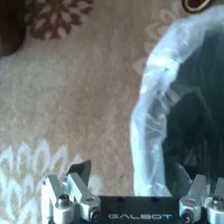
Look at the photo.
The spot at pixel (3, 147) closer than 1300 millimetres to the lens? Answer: Yes
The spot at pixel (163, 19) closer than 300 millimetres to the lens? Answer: No
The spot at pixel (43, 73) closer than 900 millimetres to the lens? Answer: Yes
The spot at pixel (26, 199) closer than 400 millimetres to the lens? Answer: No
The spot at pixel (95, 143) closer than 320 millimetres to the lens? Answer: No
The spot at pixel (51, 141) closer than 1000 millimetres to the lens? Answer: Yes
